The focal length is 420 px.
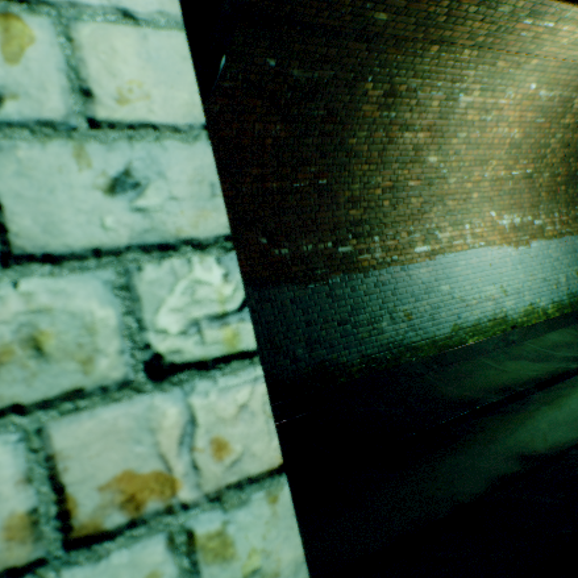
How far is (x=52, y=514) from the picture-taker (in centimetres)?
24

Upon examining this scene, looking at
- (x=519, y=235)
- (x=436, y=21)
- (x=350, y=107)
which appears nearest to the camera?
(x=436, y=21)

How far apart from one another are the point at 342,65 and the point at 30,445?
6.18m

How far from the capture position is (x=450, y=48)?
6152 mm

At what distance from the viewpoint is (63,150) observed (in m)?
0.30

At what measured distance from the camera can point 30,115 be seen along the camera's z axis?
292 mm

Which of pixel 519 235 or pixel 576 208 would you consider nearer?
pixel 519 235

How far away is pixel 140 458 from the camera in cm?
27

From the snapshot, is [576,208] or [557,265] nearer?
[557,265]

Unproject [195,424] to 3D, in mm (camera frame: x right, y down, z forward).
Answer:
(-68, 99, 294)

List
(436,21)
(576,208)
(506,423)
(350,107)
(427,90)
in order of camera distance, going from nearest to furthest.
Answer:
(506,423) → (436,21) → (350,107) → (427,90) → (576,208)

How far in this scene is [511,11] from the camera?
221 inches

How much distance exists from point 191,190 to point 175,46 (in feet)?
0.40

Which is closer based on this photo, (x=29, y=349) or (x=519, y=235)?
(x=29, y=349)

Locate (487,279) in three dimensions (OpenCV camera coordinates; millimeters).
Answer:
(3717, -127, 8149)

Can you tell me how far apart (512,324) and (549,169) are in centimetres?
351

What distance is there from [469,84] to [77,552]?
7975 mm

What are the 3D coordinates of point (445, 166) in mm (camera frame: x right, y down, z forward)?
(2709, -2082, 7715)

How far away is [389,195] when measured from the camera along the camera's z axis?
720cm

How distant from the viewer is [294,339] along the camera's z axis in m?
6.00

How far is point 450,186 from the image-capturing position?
311 inches

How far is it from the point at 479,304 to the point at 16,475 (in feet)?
27.9

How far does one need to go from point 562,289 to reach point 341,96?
649 centimetres
